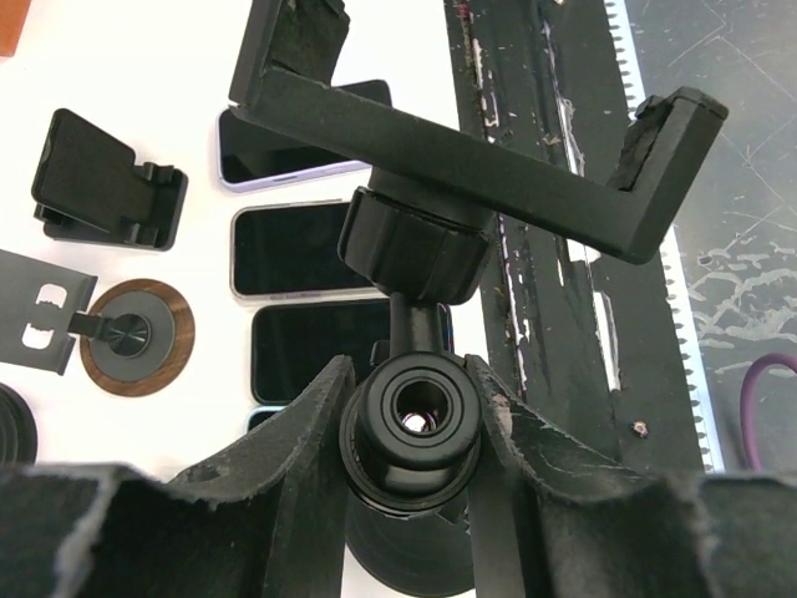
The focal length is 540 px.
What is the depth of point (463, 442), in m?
0.087
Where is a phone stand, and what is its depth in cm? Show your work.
Pixel: (108, 199)
Opposite edges: (37, 167), (181, 209)
Size in pixels = √((181 − 37)² + (209 − 167)²) = 150 px
True size ≈ 10.4 cm
Distance from the camera = focal length × true size / size in pixels = 540 × 10.4 / 150 = 37.4 cm
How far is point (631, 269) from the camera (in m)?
0.394
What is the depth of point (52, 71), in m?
0.486
